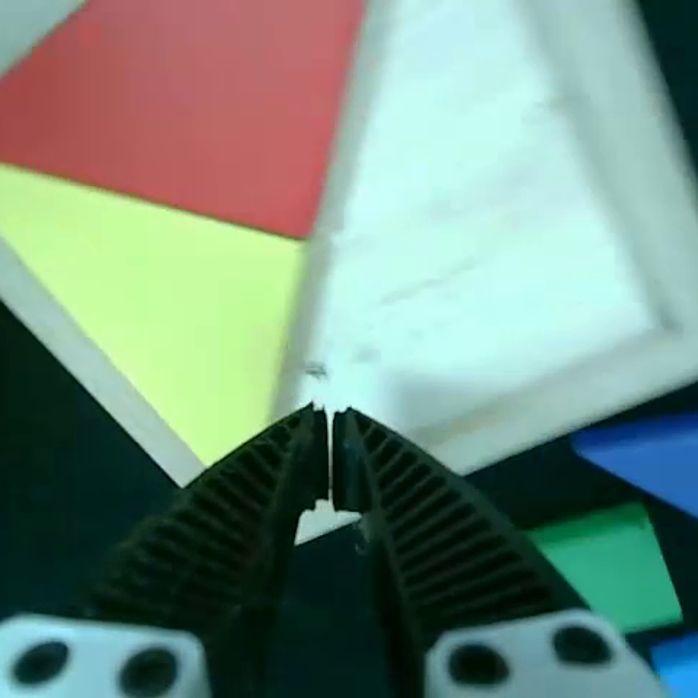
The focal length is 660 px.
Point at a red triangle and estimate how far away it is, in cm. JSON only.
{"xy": [195, 105], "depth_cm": 11.7}
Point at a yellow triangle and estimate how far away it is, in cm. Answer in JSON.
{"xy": [182, 294], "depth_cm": 13.6}
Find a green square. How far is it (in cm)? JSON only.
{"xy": [605, 551], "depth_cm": 16.6}
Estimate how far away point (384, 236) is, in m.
0.13
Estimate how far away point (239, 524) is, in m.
0.10
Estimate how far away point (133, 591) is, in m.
0.08
